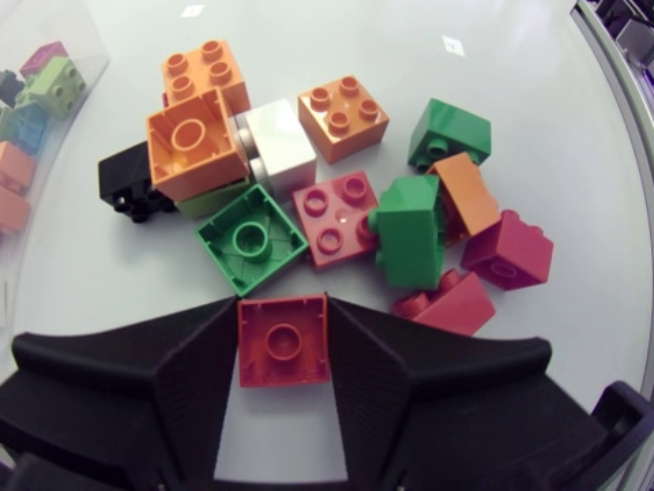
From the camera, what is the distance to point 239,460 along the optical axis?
0.362 ft

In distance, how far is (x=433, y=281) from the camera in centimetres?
10.6

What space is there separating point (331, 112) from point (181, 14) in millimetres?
165

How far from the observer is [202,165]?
0.091 meters

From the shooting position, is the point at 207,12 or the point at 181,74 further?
the point at 207,12

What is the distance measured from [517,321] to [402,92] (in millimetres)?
138

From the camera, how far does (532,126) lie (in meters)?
0.163

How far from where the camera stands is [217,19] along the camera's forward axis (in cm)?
16.5

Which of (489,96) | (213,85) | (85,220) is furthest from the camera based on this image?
(489,96)

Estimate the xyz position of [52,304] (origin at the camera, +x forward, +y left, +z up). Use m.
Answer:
(0.115, 0.145, -0.036)

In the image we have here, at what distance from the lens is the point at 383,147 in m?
0.148

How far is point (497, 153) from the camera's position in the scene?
0.154m

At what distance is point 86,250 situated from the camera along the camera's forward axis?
0.124 m

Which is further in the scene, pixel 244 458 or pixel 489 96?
pixel 489 96

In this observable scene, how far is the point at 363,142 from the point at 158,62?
14.5 centimetres

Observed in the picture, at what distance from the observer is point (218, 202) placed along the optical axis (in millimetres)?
118

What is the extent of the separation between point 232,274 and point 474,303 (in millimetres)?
90

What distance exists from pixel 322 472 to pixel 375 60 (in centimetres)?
22.1

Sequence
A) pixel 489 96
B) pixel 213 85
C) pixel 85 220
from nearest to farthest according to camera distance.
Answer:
pixel 213 85 → pixel 85 220 → pixel 489 96

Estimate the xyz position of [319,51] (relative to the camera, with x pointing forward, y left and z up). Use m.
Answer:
(0.161, 0.001, 0.117)

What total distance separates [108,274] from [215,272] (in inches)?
2.27

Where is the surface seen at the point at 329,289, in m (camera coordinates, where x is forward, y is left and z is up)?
(0.130, -0.001, -0.019)
